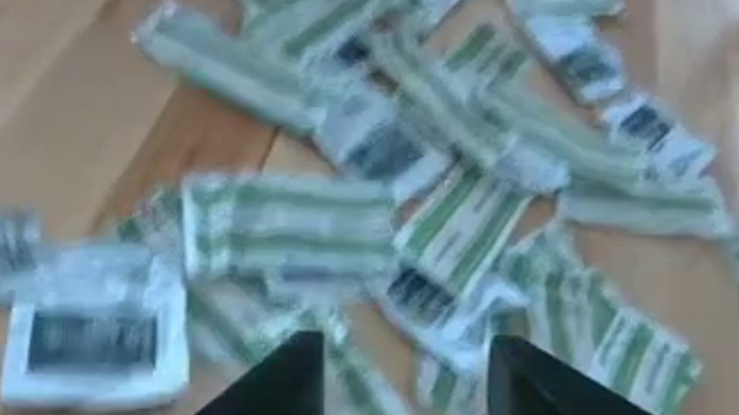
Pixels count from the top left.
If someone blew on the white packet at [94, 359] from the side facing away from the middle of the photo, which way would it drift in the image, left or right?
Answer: right
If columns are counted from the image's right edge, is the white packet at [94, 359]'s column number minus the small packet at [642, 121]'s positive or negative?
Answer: positive
